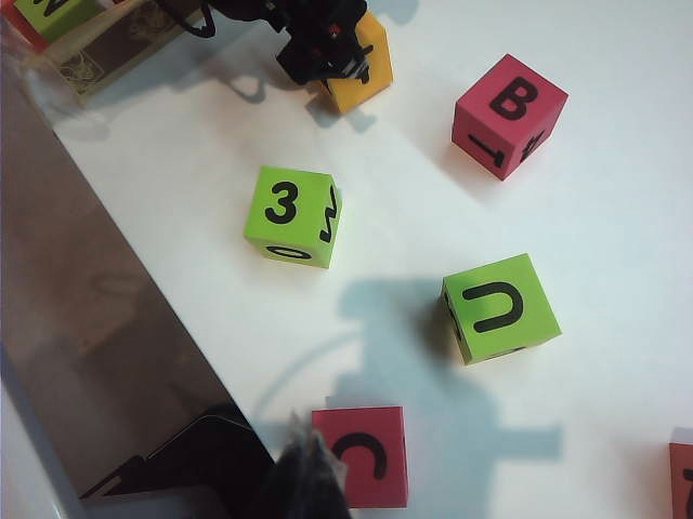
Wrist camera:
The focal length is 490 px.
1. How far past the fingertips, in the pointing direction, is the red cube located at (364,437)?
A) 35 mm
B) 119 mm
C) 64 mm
B)
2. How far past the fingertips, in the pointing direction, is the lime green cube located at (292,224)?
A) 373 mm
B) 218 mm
B)
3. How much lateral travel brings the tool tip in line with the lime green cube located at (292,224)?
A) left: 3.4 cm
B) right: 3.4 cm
A)
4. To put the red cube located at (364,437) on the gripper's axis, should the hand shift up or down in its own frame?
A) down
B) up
A)
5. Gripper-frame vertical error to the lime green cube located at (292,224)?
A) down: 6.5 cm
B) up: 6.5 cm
A)
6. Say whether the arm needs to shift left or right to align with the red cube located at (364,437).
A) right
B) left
A)
